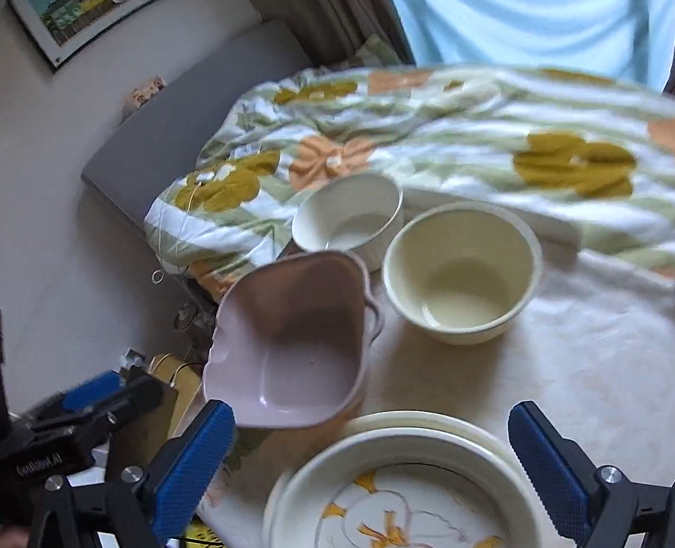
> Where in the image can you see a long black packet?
The camera can't see the long black packet from here.
> Which sits further from the lens, the point at (581, 428) or the floral quilt seen at (475, 131)?
The floral quilt seen at (475, 131).
> The pink square bowl seen at (290, 343) vs the point at (594, 288): how much deeper into the scene is the first?
0.107 meters.
> Find the depth of the cream bowl seen at (462, 274).
0.272 meters.
